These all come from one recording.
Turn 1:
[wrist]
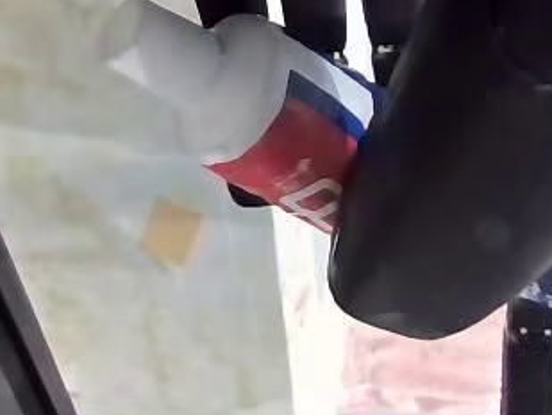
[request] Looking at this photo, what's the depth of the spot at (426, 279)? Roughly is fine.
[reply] Approximately 7 cm
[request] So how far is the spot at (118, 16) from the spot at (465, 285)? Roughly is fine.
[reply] Approximately 7 cm
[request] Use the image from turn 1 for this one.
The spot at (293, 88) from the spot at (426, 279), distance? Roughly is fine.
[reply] Approximately 4 cm
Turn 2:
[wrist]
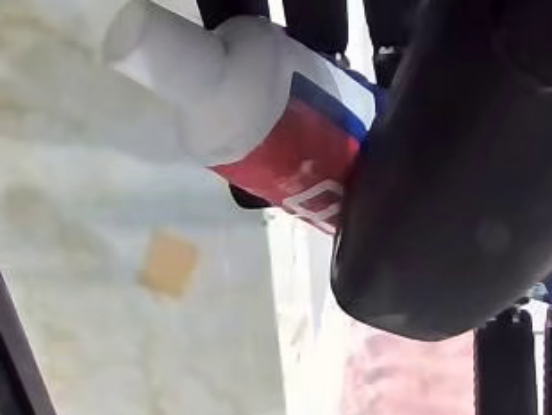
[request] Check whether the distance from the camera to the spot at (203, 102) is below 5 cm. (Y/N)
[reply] N
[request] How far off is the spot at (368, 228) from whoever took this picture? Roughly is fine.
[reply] Approximately 7 cm
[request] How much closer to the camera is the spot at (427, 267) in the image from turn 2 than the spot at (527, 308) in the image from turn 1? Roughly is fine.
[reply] 7 cm
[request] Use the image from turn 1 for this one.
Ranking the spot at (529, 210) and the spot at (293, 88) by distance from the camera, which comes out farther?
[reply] The spot at (293, 88)
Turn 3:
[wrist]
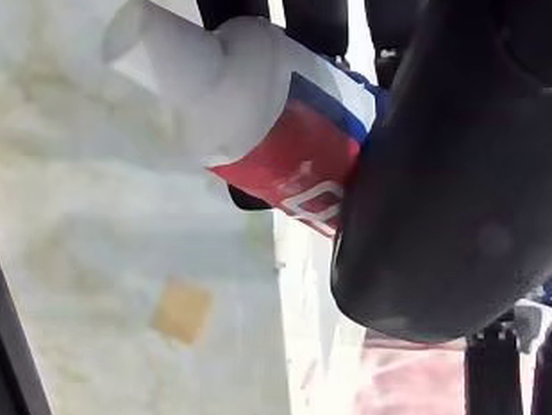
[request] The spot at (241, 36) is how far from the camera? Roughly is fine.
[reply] Approximately 9 cm
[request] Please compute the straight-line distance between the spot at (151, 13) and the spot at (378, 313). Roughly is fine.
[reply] Approximately 6 cm
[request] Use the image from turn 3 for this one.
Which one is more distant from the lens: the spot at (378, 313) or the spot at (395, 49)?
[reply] The spot at (395, 49)
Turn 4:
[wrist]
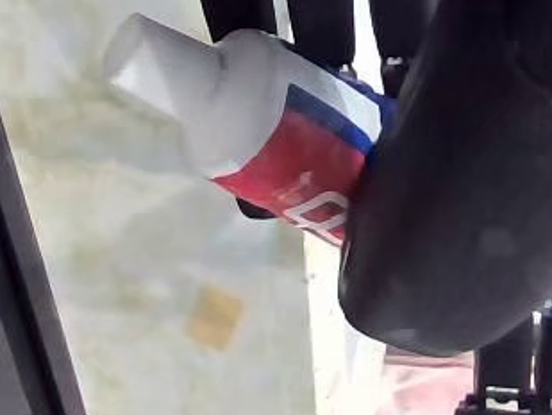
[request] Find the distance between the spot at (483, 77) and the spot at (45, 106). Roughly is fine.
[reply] Approximately 25 cm
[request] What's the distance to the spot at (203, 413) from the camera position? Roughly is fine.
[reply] Approximately 33 cm
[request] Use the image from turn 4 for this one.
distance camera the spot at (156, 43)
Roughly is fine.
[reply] Approximately 9 cm
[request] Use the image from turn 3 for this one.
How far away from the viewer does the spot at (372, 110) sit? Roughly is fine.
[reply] Approximately 10 cm
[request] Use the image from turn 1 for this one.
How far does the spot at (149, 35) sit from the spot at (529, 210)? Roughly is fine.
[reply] Approximately 6 cm
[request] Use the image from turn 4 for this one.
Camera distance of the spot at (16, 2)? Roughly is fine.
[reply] Approximately 24 cm
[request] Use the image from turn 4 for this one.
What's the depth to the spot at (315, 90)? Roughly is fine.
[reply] Approximately 9 cm
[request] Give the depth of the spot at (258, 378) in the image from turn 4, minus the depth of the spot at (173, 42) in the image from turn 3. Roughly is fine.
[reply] 22 cm
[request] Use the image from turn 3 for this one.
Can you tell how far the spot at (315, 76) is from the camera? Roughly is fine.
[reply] Approximately 9 cm
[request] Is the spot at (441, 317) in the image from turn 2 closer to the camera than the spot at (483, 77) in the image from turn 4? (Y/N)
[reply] N
